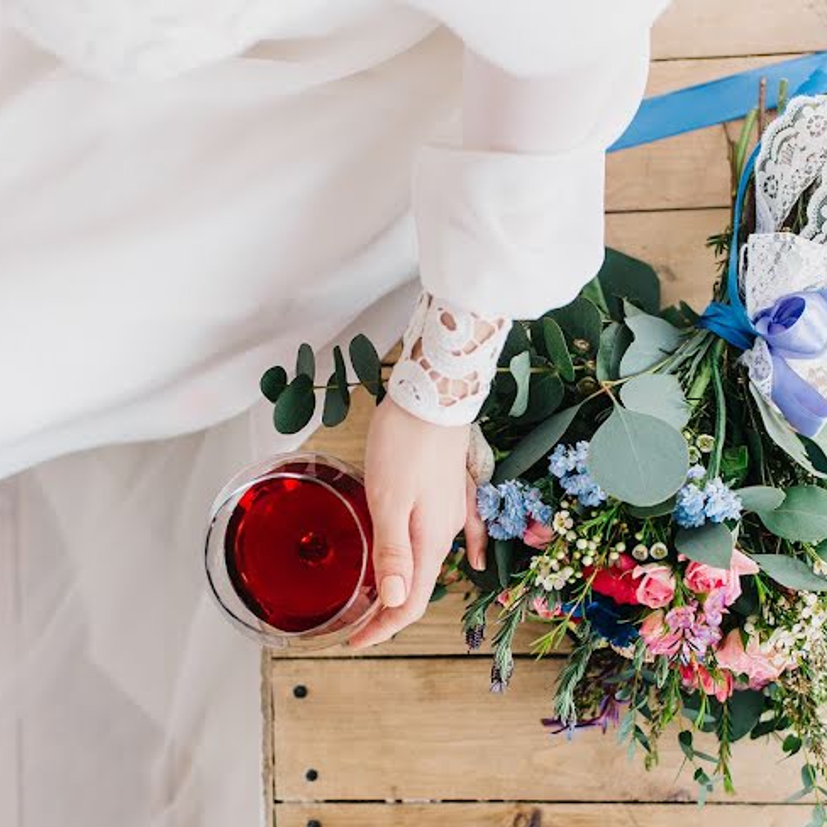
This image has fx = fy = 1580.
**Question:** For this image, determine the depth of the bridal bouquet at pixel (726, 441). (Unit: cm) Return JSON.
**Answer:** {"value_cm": 84.5}

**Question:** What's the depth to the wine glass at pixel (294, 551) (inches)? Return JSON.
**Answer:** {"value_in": 30.8}

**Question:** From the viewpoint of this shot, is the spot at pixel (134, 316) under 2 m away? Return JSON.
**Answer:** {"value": true}

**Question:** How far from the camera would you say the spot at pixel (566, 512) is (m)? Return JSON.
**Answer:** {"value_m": 0.810}

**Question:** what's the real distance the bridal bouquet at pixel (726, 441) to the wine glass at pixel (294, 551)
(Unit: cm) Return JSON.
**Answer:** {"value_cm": 24.5}

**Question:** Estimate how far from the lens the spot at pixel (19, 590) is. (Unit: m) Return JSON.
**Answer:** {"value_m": 1.146}

